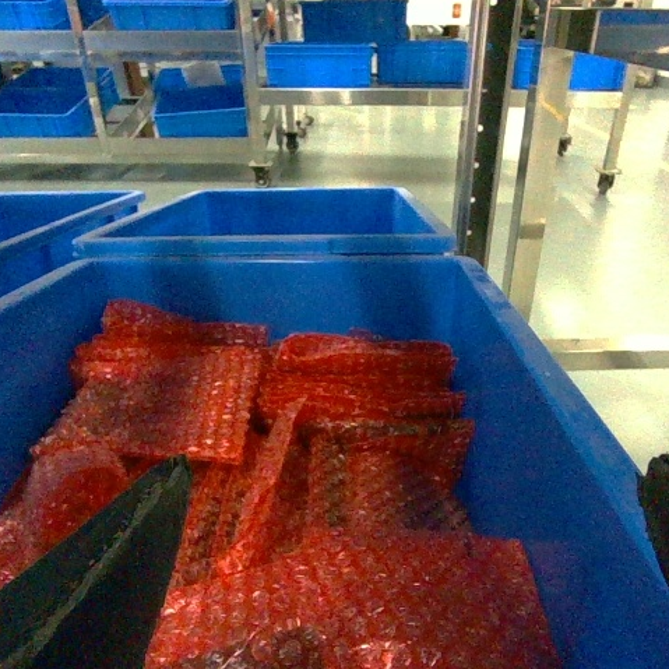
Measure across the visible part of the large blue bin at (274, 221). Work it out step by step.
Physical size ~ 34.6 cm
Endpoints: (115, 223), (439, 220)
Size in the image = sqrt((439 - 115)**2 + (223 - 220)**2) = 324 px
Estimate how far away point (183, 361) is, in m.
0.42
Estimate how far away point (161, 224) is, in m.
0.70
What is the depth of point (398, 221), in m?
0.83
